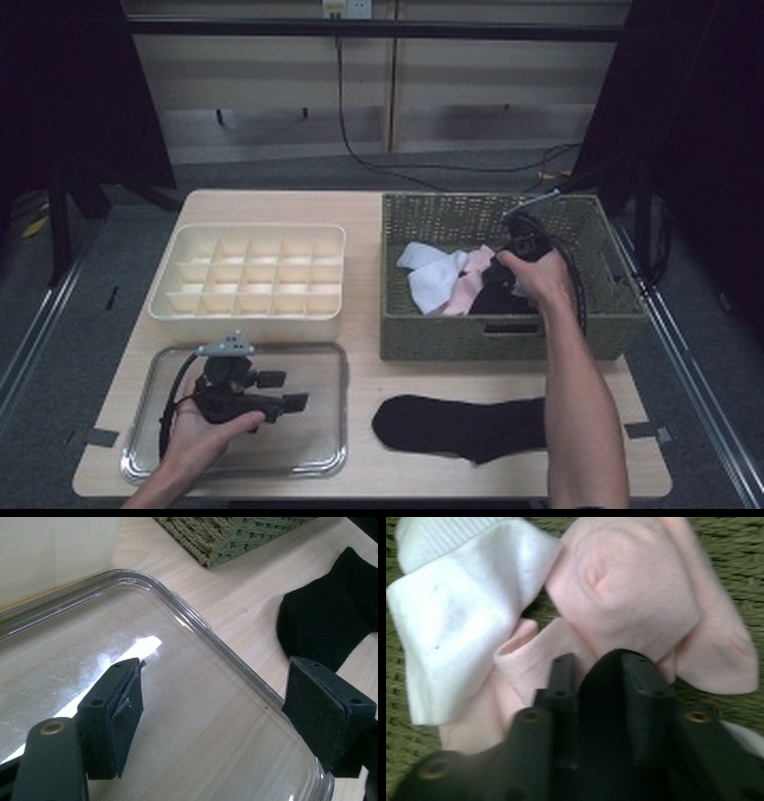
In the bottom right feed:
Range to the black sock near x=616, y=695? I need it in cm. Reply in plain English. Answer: From the viewpoint of this photo, the black sock near x=616, y=695 is 9.3 centimetres away.
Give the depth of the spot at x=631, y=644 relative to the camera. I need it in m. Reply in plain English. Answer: Along the camera's viewing axis, the spot at x=631, y=644 is 0.104 metres out.
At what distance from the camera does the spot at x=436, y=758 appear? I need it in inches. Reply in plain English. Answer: The z-distance from the camera to the spot at x=436, y=758 is 2.4 inches.
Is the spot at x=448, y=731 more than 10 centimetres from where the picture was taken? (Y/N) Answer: Y
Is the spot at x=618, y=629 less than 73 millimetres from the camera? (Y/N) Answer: N
